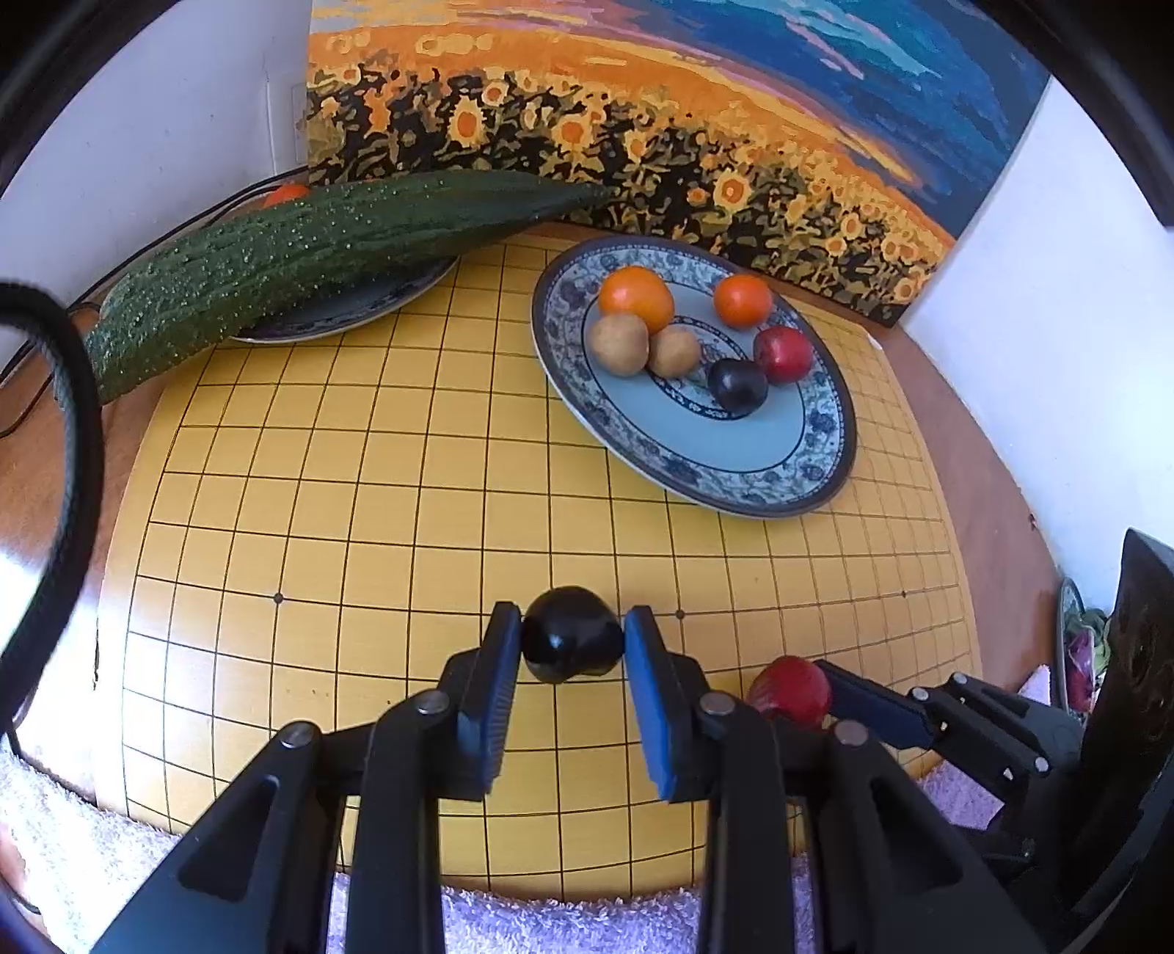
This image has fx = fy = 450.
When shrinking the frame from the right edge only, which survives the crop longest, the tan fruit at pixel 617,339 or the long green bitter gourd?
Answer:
The long green bitter gourd
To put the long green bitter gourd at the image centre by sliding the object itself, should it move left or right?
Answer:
Right
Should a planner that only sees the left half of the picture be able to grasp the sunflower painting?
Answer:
No
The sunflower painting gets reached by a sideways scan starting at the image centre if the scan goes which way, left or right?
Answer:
Right
